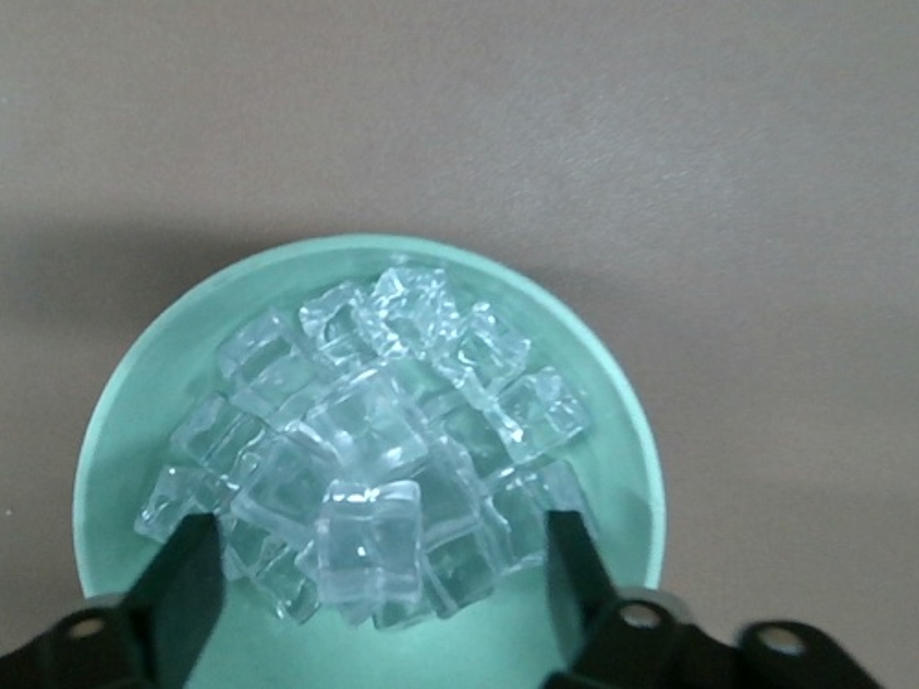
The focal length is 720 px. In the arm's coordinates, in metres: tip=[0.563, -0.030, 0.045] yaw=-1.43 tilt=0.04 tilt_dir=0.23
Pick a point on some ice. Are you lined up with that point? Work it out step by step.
Ice: at (389, 408)
Spot straight below the gripper: (387, 507)
Offset right in the picture ~ 0.001 m
Offset up in the picture ~ 0.024 m
Picture right, in the arm's axes = (cos(yaw), sin(yaw)) = (cos(-1.43), sin(-1.43)) = (0.140, -0.990)
Picture up, in the arm's axes = (-sin(yaw), cos(yaw)) = (0.990, 0.140)
Move = offset right * picture right + offset up * picture up = 0.001 * (0.140, -0.990) + 0.024 * (0.990, 0.140) = (0.024, 0.002) m
Target = tip + move = (0.563, -0.030) + (0.024, 0.002) = (0.587, -0.028) m
Distance to move = sqrt(0.024**2 + 0.002**2) = 0.024 m
Lined up (within 0.02 m)? 0.024 >= 0.02, so no
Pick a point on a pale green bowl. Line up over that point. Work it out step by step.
Pale green bowl: at (610, 387)
Spot straight below the gripper: (387, 507)
Offset right in the picture ~ 0.051 m
Offset up in the picture ~ 0.035 m
Picture right, in the arm's axes = (cos(yaw), sin(yaw)) = (cos(-1.43), sin(-1.43)) = (0.140, -0.990)
Picture up, in the arm's axes = (-sin(yaw), cos(yaw)) = (0.990, 0.140)
Move = offset right * picture right + offset up * picture up = 0.051 * (0.140, -0.990) + 0.035 * (0.990, 0.140) = (0.042, -0.046) m
Target = tip + move = (0.563, -0.030) + (0.042, -0.046) = (0.605, -0.076) m
Distance to move = sqrt(0.042**2 + (-0.046)**2) = 0.062 m
Lined up before moving (within 0.02 m)? 0.062 >= 0.02, so no
